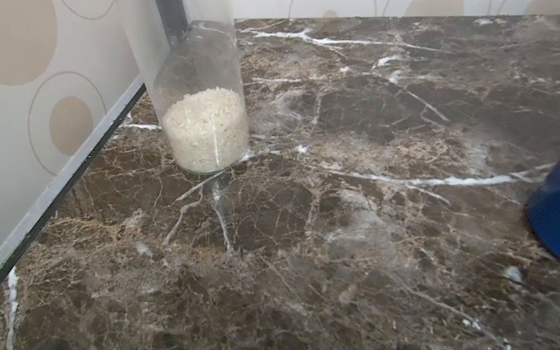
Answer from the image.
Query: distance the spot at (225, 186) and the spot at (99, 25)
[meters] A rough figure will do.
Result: 0.25 m.
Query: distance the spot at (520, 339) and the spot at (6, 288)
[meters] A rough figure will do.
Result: 0.29 m.
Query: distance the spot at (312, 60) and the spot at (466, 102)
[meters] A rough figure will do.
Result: 0.13 m.
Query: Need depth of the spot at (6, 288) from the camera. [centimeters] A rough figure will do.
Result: 19 cm.
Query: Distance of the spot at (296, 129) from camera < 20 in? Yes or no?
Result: Yes.
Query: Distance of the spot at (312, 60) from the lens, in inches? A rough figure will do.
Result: 13 in.
